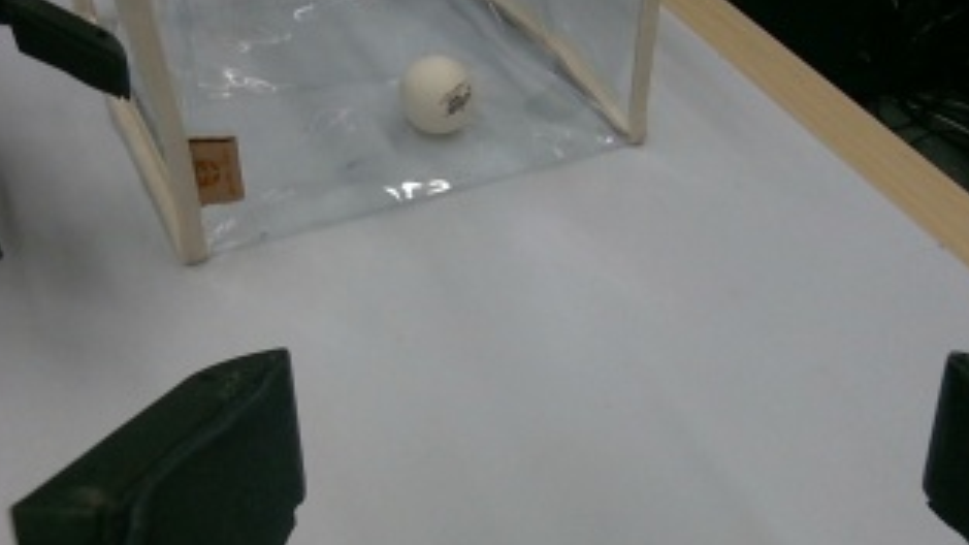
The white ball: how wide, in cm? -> 3.8
